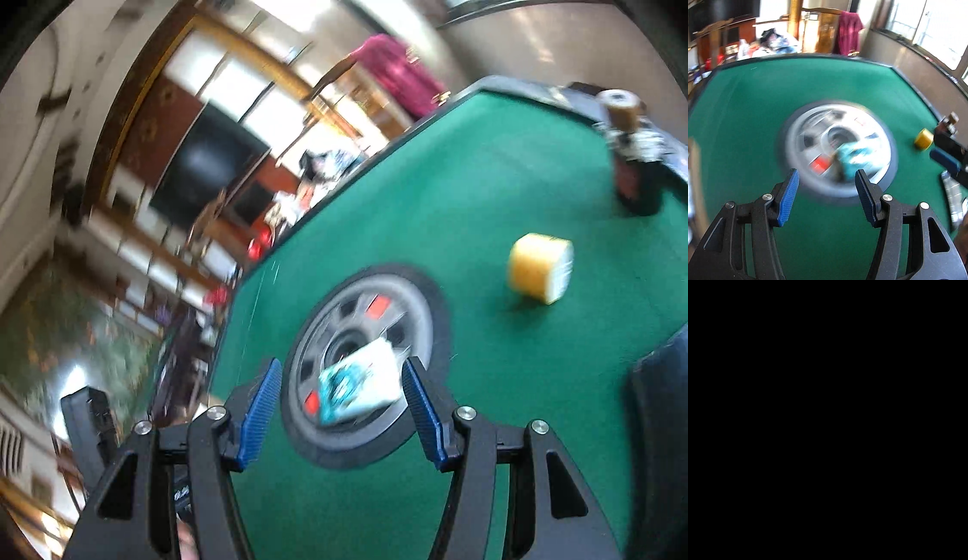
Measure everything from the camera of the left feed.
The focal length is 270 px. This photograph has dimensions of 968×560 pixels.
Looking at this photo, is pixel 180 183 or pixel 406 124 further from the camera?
pixel 180 183

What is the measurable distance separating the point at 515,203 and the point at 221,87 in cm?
229.6

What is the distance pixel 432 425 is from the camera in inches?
2.88

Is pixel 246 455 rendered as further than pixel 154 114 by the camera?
No

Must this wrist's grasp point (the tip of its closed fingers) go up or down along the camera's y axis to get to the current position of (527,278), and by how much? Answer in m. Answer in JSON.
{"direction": "up", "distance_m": 0.046}

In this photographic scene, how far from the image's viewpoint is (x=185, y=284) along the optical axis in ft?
9.278

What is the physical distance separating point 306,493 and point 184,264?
3014 mm

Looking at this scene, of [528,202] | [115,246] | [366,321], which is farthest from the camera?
[115,246]

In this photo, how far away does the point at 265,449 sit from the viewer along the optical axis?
28.0cm

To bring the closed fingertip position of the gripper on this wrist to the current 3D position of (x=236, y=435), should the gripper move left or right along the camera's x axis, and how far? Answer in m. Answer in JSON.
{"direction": "left", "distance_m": 0.033}

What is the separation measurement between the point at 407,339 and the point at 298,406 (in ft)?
0.496

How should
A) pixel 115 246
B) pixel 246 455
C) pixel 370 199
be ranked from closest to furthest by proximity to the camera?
pixel 246 455
pixel 370 199
pixel 115 246

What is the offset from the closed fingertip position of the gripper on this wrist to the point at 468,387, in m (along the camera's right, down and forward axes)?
(0.088, 0.030, 0.034)

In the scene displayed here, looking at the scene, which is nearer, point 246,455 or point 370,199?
point 246,455

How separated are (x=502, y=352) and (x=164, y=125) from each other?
2674mm

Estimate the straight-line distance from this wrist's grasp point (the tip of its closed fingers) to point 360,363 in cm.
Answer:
9.7

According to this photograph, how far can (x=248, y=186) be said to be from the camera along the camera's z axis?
7.003ft

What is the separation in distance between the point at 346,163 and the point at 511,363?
1.784 meters

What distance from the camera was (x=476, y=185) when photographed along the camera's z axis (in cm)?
26.0

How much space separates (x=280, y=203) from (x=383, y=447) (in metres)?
1.907

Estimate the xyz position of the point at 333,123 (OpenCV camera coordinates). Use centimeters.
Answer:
(-6.5, -130.3, 174.7)

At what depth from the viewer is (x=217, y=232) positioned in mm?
1081

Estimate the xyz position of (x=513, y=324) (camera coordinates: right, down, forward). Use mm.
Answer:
(123, 23, 161)

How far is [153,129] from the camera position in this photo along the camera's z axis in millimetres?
1596

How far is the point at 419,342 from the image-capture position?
8.54 inches

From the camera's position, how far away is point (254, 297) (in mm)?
597

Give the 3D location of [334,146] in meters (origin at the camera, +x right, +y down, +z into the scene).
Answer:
(-0.049, -1.013, 1.641)
